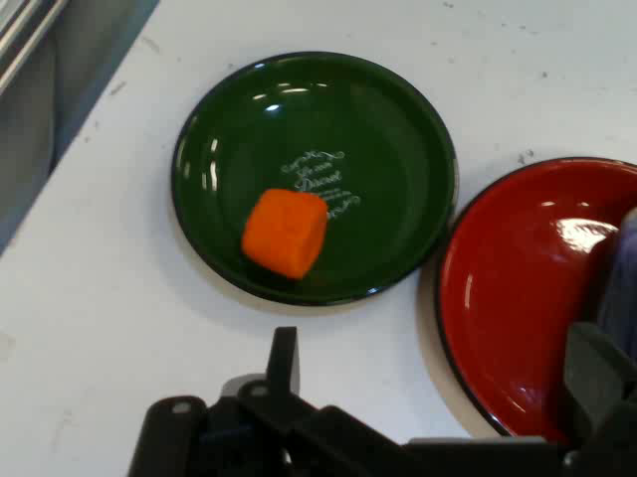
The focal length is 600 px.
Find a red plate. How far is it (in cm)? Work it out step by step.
Position in the image: (525, 262)
Edges: (486, 416), (561, 159)
Span in the image = sqrt((561 - 486)^2 + (416 - 159)^2) = 268 px
Actual span: about 20.5 cm
Depth = focal length * actual span / span in the image = 600 * 20.5 / 268 = 45.9 cm
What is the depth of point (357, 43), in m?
0.553
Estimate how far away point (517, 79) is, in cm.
53.8
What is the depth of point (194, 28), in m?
0.558
